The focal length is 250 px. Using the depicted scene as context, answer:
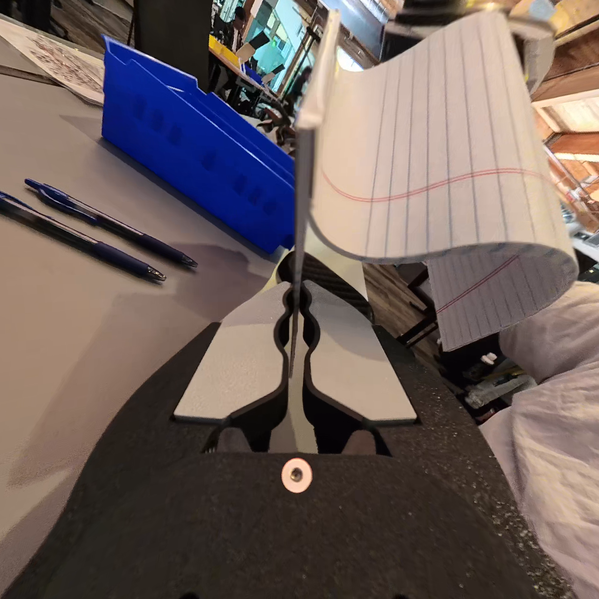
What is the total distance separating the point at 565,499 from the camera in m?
0.228

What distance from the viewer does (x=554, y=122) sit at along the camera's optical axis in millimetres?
4468

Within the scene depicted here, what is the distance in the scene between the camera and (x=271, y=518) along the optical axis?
0.143ft

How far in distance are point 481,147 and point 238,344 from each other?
10.0 cm

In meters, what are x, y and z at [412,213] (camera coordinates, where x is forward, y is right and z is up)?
(0.080, 0.036, 0.027)

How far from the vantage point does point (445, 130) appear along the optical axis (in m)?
0.086

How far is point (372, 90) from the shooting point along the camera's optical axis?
0.108 meters

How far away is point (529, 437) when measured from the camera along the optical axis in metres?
0.285

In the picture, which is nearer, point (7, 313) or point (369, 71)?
point (369, 71)

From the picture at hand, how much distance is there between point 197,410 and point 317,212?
0.213ft

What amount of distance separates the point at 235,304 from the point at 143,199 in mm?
168

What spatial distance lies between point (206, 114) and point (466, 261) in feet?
1.736

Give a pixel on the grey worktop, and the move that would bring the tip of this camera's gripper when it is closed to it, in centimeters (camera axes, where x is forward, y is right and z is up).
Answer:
(81,324), offset (1.7, -14.0, -2.4)

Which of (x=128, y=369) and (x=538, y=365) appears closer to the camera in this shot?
(x=128, y=369)

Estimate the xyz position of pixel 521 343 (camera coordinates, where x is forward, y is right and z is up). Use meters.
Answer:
(0.355, 0.313, -0.062)

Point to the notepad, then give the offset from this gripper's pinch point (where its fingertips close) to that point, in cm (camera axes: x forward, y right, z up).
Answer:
(303, 194), offset (-7.7, 0.2, 2.0)

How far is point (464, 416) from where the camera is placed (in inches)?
2.56

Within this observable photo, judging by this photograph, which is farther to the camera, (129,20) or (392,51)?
(129,20)

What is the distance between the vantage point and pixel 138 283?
0.209m
